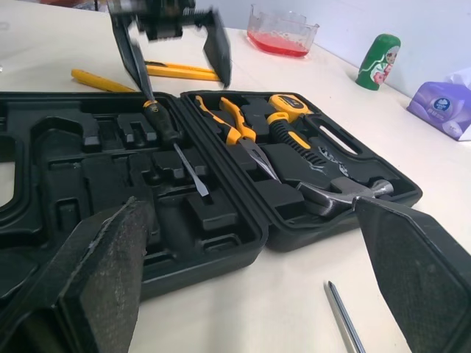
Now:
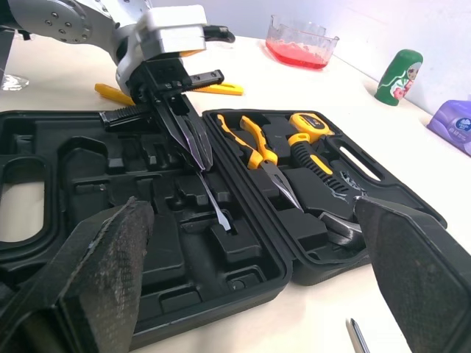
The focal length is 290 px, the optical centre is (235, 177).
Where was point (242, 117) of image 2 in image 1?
[221, 98]
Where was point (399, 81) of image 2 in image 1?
[379, 66]
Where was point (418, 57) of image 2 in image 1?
[396, 41]
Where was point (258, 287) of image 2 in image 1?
[233, 249]
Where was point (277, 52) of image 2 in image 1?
[258, 41]
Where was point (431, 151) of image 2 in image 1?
[410, 131]
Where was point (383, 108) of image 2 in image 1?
[364, 92]
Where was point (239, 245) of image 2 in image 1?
[216, 214]
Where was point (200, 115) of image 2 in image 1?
[178, 96]
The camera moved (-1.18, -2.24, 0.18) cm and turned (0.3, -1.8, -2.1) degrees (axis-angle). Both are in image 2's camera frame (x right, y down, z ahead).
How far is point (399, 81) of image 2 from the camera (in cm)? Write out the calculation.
In image 1: (379, 66)
Lens distortion: small
With the camera's turn undone = (379, 66) rotated by (-0.3, 1.8, 2.1) degrees = (394, 72)
Disparity in y = 72 - 81 = -9 px, too small to triangulate
Depth by eye ~ 60.6 cm
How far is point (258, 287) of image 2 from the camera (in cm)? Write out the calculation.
In image 1: (233, 249)
Lens distortion: small
With the camera's turn undone = (233, 249) rotated by (-0.3, 1.8, 2.1) degrees = (239, 251)
Disparity in y = 251 - 287 = -36 px
Pixels from centre = 251 - 177 = 74 px
Depth = (focal length * move down - pixels from centre * move ahead) / disparity = (290 * (-2.24) - 74 * 0.18) / (-36) = (-649.6 - 13.32) / (-36) = -662.92 / (-36) = 18.4 cm
